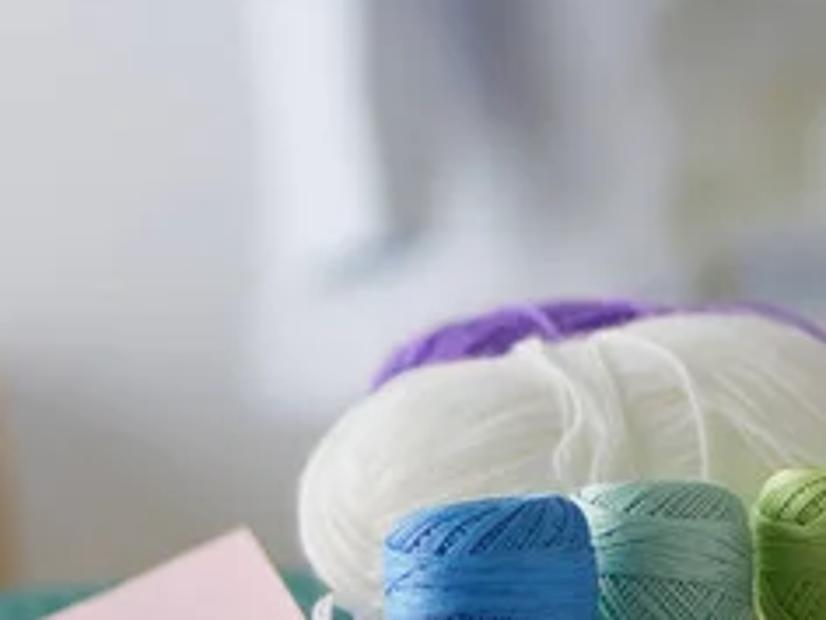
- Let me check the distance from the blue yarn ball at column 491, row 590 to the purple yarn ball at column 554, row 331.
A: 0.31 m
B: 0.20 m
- B
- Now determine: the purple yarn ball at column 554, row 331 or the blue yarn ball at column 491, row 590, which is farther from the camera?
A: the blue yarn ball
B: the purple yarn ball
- B
